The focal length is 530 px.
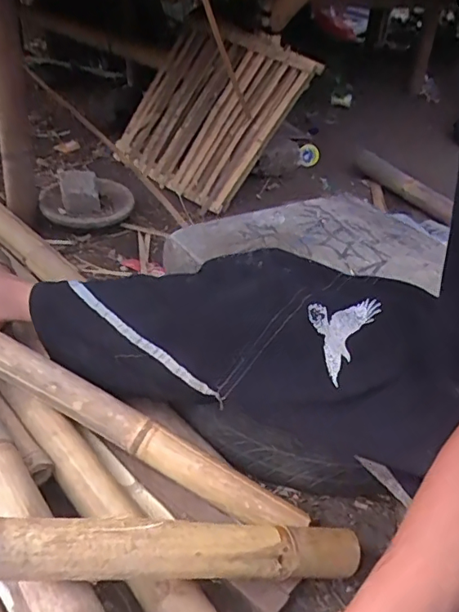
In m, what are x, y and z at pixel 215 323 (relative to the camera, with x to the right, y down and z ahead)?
(-0.017, 0.022, 0.647)

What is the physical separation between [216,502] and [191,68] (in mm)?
1298

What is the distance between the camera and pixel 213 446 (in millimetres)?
829

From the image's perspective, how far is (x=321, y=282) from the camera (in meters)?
0.593

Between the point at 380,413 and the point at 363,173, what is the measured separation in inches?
54.84

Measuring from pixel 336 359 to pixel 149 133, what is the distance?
1294mm

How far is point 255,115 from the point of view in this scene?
1465 millimetres

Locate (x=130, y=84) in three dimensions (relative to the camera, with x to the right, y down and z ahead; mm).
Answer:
(-389, -868, 2070)

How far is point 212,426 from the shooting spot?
31.51 inches

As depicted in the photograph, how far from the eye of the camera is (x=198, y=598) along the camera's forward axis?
1.932 ft

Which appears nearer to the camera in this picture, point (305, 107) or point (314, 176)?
point (314, 176)

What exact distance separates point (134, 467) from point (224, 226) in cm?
40.7

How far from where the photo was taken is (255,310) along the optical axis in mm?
611

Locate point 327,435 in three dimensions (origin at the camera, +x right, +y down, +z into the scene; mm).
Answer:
(99, 132, 543)

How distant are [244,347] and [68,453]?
292mm

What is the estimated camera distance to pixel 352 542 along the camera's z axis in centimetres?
67.9

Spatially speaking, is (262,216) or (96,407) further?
(262,216)

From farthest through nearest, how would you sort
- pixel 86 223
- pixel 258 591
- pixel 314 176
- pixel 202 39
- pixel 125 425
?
pixel 314 176, pixel 202 39, pixel 86 223, pixel 125 425, pixel 258 591

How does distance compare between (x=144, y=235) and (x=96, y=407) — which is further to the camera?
(x=144, y=235)

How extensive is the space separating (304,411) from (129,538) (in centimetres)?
21.9

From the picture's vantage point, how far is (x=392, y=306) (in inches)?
22.09

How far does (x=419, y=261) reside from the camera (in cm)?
87.7

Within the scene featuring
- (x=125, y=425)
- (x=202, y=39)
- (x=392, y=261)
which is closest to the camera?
(x=125, y=425)
